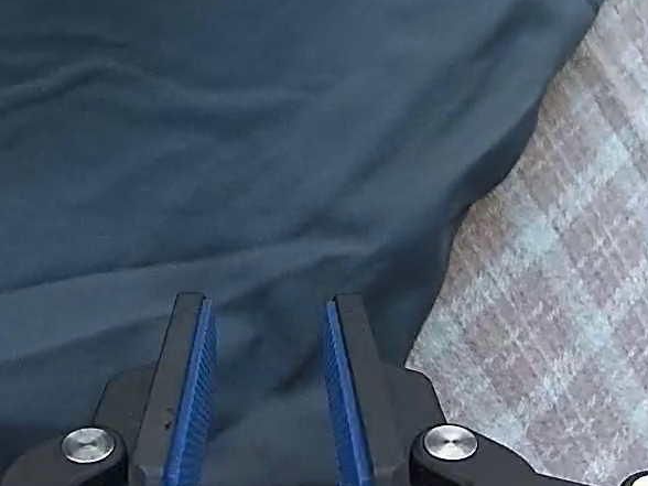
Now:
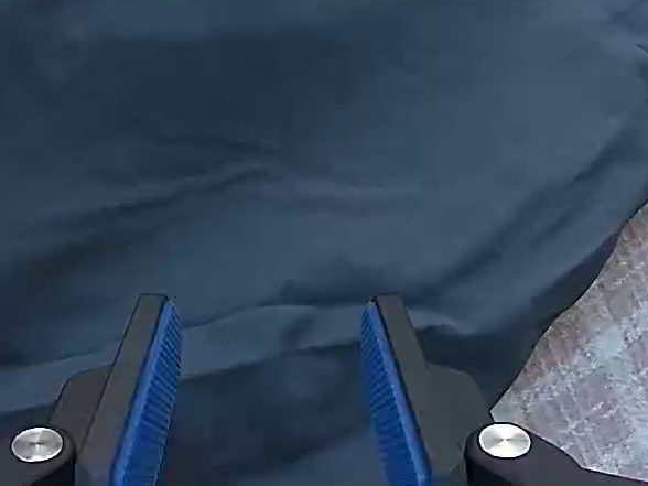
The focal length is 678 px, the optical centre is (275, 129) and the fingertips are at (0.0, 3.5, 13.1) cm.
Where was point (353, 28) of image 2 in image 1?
out of view
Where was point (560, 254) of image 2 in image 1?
[467, 143]
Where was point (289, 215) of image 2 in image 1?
[149, 127]
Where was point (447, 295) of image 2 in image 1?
[346, 211]
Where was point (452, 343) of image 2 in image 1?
[359, 266]
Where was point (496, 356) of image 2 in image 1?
[413, 267]
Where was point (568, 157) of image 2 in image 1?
[465, 32]
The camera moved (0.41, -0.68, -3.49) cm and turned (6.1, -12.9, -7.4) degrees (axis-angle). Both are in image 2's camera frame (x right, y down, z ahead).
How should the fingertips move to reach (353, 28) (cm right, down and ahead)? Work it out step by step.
Match in image 1: out of view, so can't triangulate
Depth ~ 21.8 cm
Right of the camera = (x - centre x) * depth / focal length = (353 - 275) * 21.8 / 678 = 2.5 cm
Down from the camera = (y - centre y) * depth / focal length = (28 - 129) * 21.8 / 678 = -3.2 cm
Offset = (right, down, depth) - fingertips = (2.5, -3.2, 21.8) - (0.0, 3.5, 13.1) = (2.5, -6.7, 8.7) cm
Between the fingers? no
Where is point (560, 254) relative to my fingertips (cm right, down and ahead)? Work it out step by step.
Match in image 1: (467, 143)
Lens distortion: too large to triangulate
Depth ~ 20.1 cm
Right of the camera ~ 9.1 cm
Down from the camera ~ 4.0 cm
Offset = (right, down, depth) - fingertips = (9.1, 4.0, 20.1) - (0.0, 3.5, 13.1) = (9.1, 0.5, 7.0) cm
Between the fingers? no
